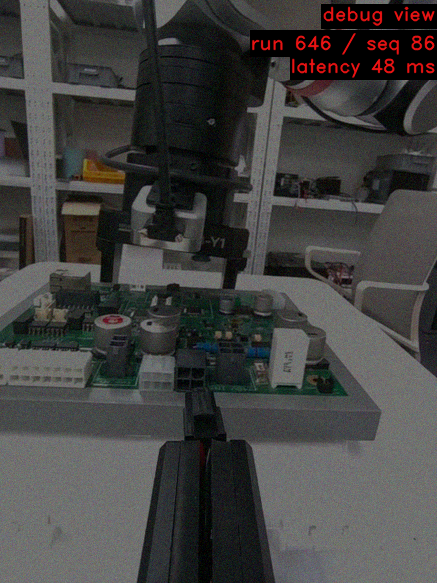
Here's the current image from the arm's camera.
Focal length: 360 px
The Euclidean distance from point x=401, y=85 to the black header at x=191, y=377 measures 34.7 centimetres.
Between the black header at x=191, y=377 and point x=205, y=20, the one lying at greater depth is point x=205, y=20.
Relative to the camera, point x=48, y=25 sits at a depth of 190.0 centimetres.
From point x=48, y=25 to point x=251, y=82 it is 229.0 centimetres.
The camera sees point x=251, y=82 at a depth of 26.0 centimetres.
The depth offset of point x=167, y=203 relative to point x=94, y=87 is -184.2 centimetres.
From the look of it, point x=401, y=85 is 33.5 centimetres from the camera.
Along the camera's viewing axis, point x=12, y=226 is 249.3 centimetres out.
